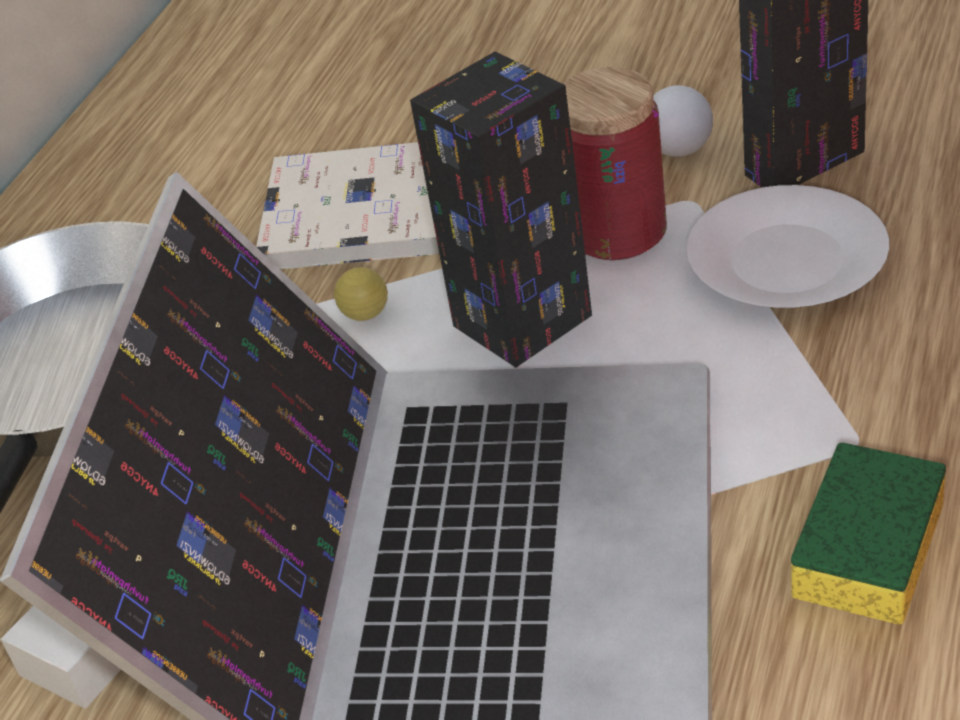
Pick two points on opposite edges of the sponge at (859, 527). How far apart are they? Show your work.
Physical size ≈ 7.0 cm
Edges: (810, 511), (927, 550)
Size in the image = sqrt((927 - 810)^2 + (550 - 511)^2) = 123 px
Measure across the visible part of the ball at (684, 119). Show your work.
Physical size ≈ 5.4 cm
Edges: (679, 85), (690, 153)
Size in the image = sqrt((690 - 679)^2 + (153 - 85)^2) = 69 px
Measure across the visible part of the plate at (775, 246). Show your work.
Physical size ≈ 14.4 cm
Edges: (687, 246), (888, 246)
Size in the image = 888 - 687 = 201 px
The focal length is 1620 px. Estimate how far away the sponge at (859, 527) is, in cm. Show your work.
Depth = focal length * physical size / size in the image = 1620 * 7.0 / 123 = 92.2 cm
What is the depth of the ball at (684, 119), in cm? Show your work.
Depth = focal length * physical size / size in the image = 1620 * 5.4 / 69 = 126.8 cm
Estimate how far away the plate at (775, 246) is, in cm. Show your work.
Depth = focal length * physical size / size in the image = 1620 * 14.4 / 201 = 116.1 cm
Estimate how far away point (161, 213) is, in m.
1.012
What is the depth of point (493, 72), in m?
1.069
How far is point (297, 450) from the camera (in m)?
1.019
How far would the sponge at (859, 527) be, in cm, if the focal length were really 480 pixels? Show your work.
Depth = focal length * physical size / size in the image = 480 * 7.0 / 123 = 27.3 cm
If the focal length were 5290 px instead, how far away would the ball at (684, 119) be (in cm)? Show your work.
Depth = focal length * physical size / size in the image = 5290 * 5.4 / 69 = 414.0 cm
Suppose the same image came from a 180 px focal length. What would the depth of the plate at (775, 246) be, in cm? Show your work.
Depth = focal length * physical size / size in the image = 180 * 14.4 / 201 = 12.9 cm
